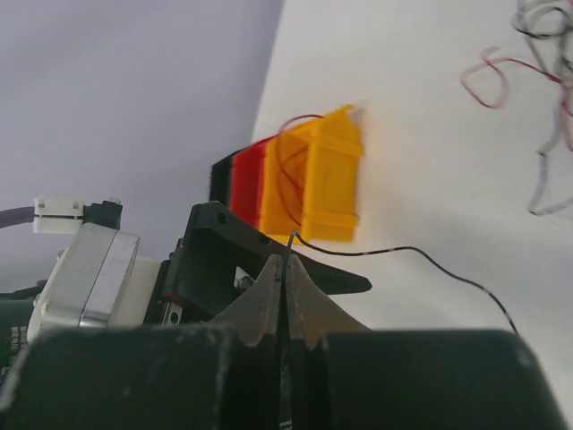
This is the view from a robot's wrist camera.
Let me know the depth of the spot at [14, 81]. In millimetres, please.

585mm

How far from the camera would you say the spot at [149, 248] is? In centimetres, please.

80.1cm

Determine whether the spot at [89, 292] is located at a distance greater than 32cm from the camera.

no

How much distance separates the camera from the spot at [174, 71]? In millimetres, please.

693mm

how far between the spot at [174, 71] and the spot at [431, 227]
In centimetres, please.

59.2cm

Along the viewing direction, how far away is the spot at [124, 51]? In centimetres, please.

64.3cm

